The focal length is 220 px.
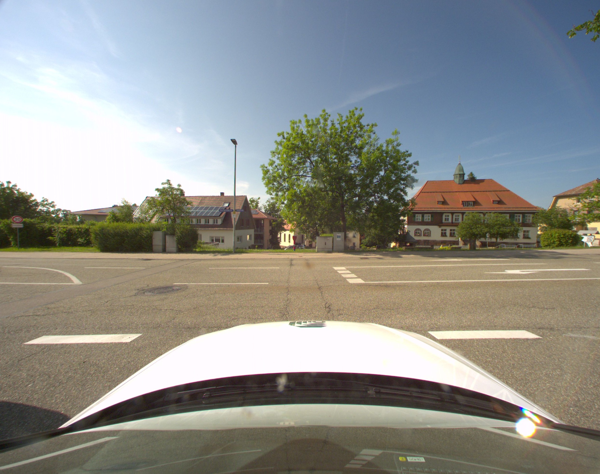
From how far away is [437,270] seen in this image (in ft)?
29.7

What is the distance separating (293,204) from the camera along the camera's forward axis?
16965 mm

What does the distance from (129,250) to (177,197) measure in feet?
17.1

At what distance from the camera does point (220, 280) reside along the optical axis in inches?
286

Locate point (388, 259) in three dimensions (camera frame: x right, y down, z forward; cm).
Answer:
(470, 131, 1253)

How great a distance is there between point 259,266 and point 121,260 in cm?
944

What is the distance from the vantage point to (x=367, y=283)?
267 inches

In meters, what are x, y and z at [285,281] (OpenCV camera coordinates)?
(-0.59, 1.46, 7.25)

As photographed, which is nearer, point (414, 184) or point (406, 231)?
point (414, 184)

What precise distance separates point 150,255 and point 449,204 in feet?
204

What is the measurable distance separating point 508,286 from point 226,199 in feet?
142

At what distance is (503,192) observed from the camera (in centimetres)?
5461

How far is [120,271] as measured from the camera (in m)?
9.41

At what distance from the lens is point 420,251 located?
51.7ft

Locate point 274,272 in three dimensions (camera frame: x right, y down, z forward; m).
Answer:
(-1.17, 1.42, 8.76)

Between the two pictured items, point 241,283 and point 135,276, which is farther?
point 135,276

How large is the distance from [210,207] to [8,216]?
970 inches

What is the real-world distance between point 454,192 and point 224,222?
5630 centimetres

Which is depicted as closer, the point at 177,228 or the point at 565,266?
the point at 565,266

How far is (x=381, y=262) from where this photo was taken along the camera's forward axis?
11.3 meters

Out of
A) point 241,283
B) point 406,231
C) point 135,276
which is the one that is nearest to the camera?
point 241,283

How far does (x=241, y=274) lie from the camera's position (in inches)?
333

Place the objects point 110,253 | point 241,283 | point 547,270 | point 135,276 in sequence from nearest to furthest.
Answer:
point 241,283
point 135,276
point 547,270
point 110,253
